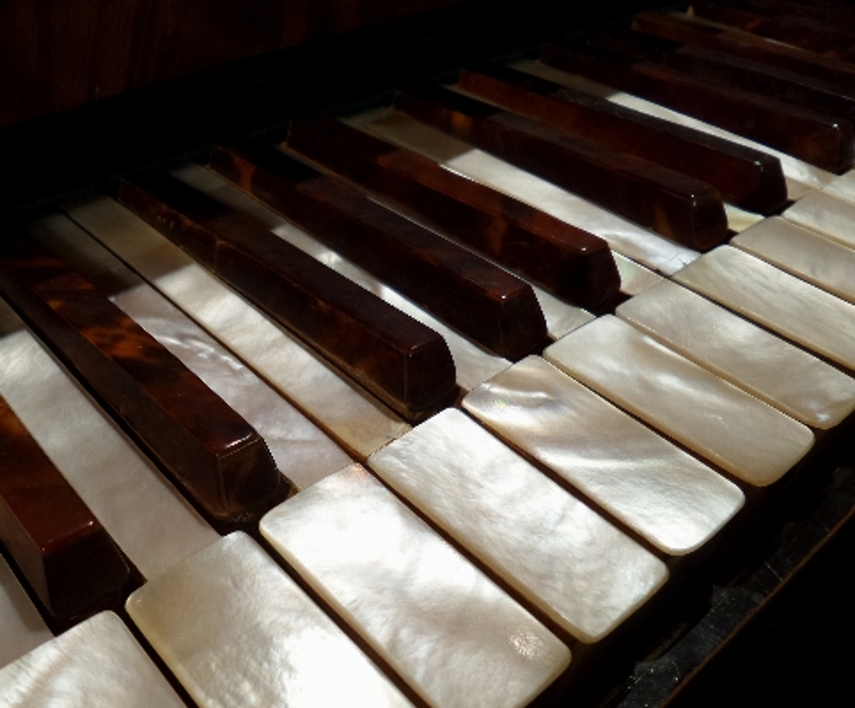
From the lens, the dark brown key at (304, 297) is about 24.0 centimetres away.
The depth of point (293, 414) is 22.3 centimetres.
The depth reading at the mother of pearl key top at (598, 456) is 21.7 centimetres.
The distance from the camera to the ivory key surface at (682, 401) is 23.0 centimetres.
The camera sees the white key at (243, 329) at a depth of 24.0 centimetres.
